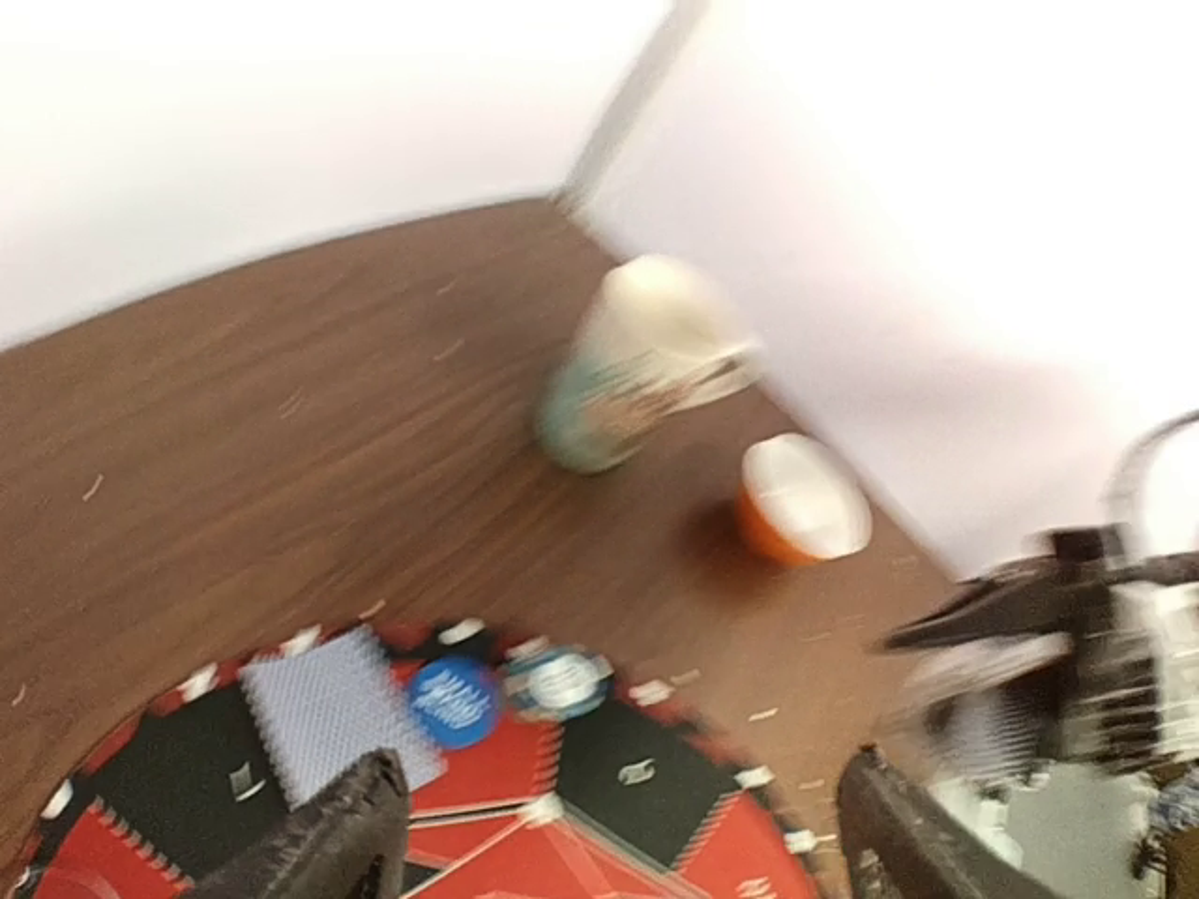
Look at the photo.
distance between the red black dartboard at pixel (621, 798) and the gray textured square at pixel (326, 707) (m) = 0.168
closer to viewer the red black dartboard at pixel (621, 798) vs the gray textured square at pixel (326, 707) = gray textured square
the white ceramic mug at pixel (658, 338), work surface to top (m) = 0.137
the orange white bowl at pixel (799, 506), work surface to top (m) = 0.053
